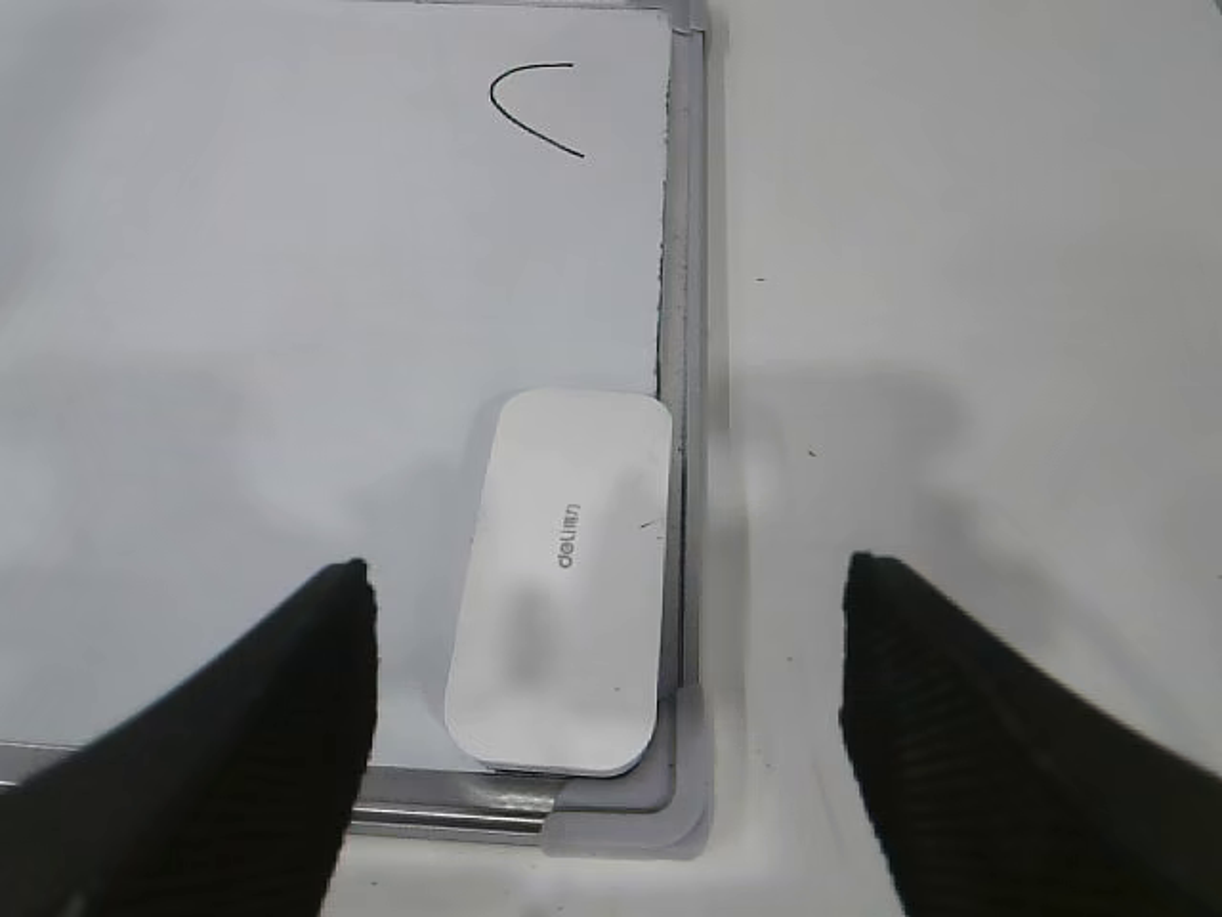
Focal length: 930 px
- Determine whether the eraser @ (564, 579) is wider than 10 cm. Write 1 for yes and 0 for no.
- 0
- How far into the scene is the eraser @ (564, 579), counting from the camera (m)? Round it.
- 0.29 m
